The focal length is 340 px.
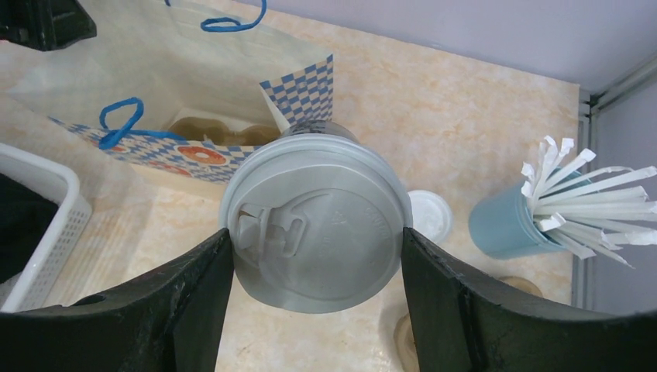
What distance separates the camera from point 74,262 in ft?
1.701

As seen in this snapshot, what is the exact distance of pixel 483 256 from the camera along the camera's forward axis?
1.794 ft

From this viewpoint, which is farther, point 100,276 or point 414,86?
point 414,86

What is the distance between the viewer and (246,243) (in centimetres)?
13.6

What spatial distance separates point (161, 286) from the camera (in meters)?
0.081

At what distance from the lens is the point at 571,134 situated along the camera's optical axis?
620mm

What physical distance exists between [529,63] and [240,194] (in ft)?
2.318

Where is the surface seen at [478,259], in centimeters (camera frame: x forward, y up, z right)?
(54.5, -11.6, 24.5)

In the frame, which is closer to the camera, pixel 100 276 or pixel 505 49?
pixel 100 276

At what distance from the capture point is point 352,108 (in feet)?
2.020

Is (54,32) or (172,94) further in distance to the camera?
(172,94)

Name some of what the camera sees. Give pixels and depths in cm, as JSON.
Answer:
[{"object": "checked paper bag", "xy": [306, 88], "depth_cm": 35.2}]

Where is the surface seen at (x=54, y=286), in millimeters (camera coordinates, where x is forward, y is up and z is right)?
(507, -150, -421)

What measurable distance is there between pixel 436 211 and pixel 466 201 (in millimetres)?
83

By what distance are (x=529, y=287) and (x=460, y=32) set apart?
45.6 cm

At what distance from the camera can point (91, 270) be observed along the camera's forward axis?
516 millimetres

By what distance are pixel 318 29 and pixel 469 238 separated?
48.5 centimetres

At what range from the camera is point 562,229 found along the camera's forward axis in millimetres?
403
